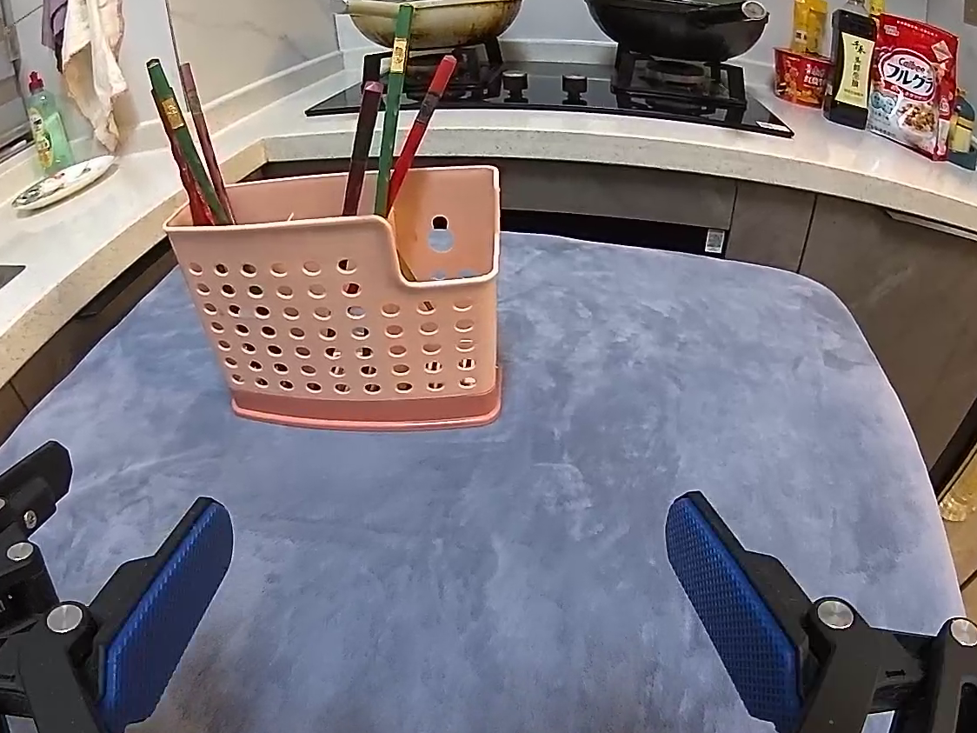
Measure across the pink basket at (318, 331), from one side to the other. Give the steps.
Actual size ≈ 15.7 cm
Edge pixels: (330, 175), (341, 427)
Size in pixels = sqrt((341 - 330)^2 + (427 - 175)^2) = 252 px
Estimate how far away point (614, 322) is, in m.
0.406
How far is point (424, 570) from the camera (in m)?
0.258
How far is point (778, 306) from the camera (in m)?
0.410
